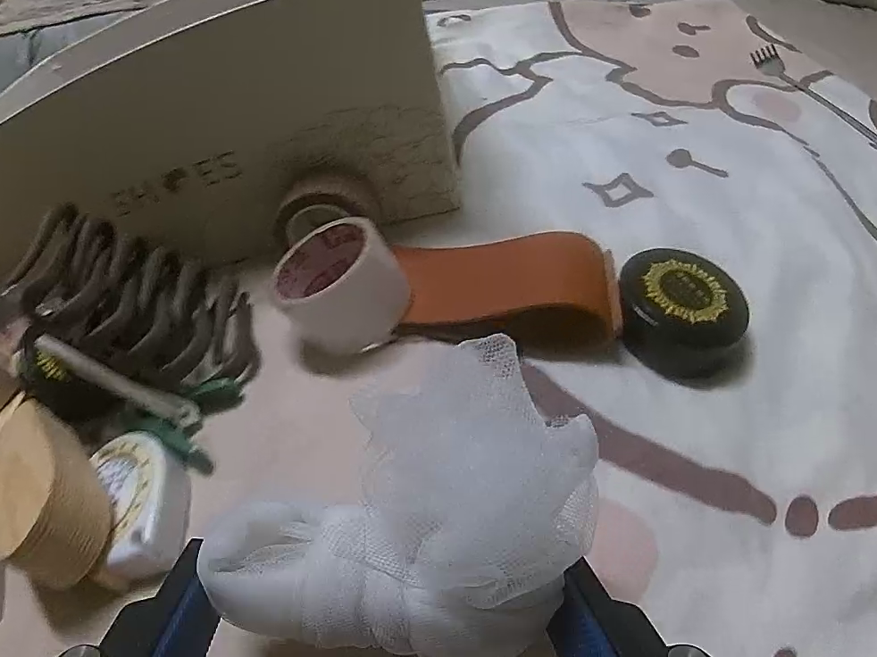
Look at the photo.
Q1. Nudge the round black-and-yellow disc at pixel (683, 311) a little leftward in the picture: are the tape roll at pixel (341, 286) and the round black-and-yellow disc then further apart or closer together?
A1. Closer together.

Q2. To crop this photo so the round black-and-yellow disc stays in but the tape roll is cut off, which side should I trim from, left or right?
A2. Left.

